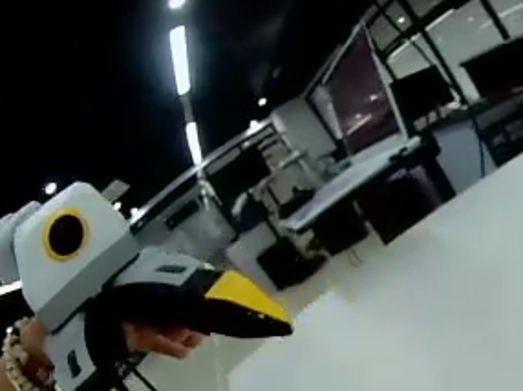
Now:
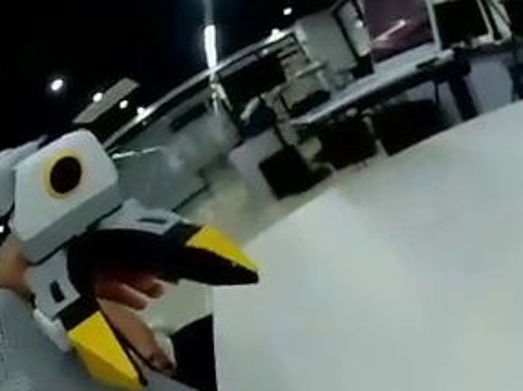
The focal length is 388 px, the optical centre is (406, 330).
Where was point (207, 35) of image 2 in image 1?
[189, 132]
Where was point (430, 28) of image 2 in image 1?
[393, 116]
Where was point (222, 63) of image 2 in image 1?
[207, 159]
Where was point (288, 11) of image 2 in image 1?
[262, 102]
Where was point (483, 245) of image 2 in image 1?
[465, 334]
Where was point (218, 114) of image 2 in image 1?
[210, 210]
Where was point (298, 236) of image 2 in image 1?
[301, 340]
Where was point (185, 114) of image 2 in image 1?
[178, 212]
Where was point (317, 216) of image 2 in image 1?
[315, 318]
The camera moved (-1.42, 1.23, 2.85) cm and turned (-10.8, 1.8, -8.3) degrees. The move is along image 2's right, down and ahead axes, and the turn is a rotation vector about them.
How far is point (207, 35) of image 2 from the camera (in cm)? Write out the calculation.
Same point in image 1: (189, 132)
Lens distortion: too large to triangulate
Depth by eye ~ 263.5 cm
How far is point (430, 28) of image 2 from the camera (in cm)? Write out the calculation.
Same point in image 1: (393, 116)
Lens distortion: too large to triangulate
Depth by eye ~ 44.8 cm
